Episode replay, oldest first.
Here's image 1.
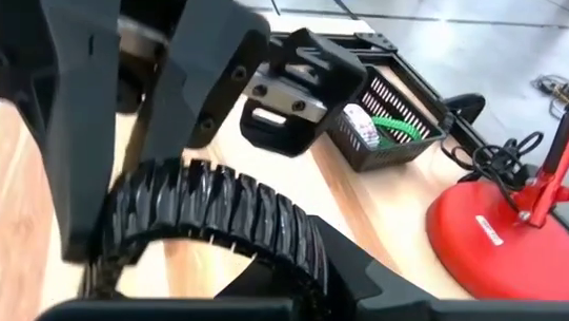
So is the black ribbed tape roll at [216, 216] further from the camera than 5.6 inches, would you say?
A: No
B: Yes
A
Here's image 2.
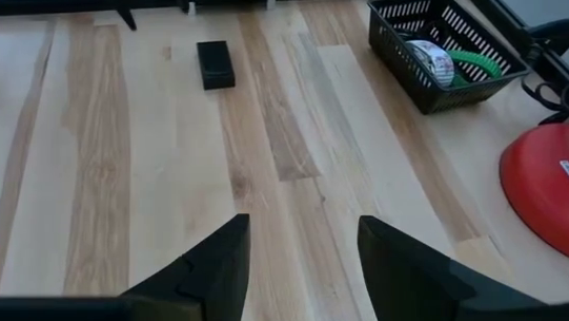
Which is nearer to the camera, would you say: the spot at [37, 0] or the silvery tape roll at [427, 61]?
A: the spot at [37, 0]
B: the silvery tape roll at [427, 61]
B
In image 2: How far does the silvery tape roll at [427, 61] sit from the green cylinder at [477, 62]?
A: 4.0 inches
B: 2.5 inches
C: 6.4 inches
B
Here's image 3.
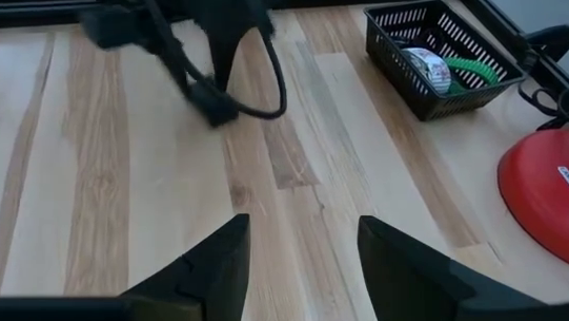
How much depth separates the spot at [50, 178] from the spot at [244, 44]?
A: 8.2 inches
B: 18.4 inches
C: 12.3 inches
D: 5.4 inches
D
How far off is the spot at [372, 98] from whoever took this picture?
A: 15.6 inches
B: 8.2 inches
A
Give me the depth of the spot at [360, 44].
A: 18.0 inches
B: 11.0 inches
A
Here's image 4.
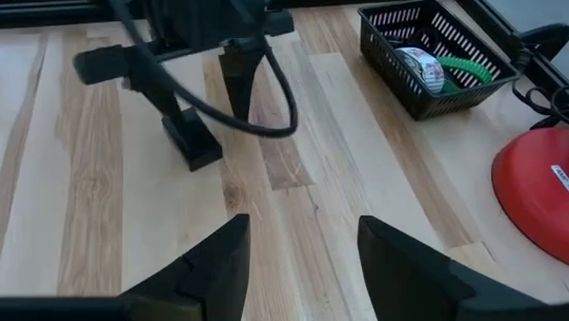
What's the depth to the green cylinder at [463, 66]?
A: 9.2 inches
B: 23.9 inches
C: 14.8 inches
C
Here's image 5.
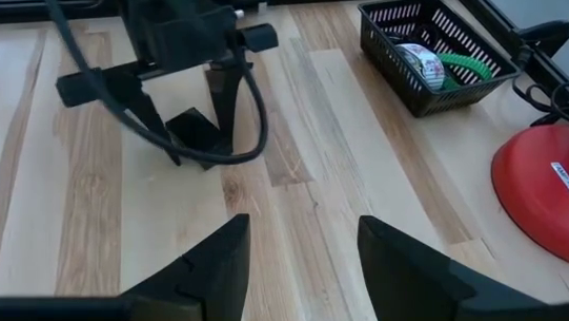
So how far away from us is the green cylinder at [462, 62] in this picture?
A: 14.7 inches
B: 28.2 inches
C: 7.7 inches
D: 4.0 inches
A
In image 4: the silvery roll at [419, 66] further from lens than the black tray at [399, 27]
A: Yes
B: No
B
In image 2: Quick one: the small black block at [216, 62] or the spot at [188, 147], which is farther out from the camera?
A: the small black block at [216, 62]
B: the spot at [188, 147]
A
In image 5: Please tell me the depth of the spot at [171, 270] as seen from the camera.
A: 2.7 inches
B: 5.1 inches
A
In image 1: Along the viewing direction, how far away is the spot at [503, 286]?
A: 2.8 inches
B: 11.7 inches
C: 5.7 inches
B
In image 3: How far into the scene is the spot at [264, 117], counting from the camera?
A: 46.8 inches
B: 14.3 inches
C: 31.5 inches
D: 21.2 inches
B
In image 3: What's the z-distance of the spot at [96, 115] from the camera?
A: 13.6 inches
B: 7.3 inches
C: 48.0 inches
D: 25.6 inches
A
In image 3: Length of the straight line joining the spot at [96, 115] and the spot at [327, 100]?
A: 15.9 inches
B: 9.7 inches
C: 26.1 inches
B
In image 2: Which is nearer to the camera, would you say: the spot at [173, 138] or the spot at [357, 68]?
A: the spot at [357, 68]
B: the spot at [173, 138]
B
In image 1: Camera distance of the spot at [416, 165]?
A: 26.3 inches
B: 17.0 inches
B
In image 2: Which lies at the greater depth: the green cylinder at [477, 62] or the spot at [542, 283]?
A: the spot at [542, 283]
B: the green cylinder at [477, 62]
B
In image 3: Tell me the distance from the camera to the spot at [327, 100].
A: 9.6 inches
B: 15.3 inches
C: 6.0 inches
B
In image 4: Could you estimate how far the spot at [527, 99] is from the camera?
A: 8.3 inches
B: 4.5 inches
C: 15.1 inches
C
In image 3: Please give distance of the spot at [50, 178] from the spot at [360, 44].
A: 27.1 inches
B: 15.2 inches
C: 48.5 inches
B
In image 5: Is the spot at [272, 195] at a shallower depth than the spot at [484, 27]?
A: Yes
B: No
A
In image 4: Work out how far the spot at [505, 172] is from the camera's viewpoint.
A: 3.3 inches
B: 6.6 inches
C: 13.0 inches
C
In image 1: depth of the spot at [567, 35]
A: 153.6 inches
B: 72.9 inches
A
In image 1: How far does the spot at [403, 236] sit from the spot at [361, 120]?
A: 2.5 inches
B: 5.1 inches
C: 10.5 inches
B
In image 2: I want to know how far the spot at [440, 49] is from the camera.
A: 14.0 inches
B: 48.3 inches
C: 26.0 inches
A
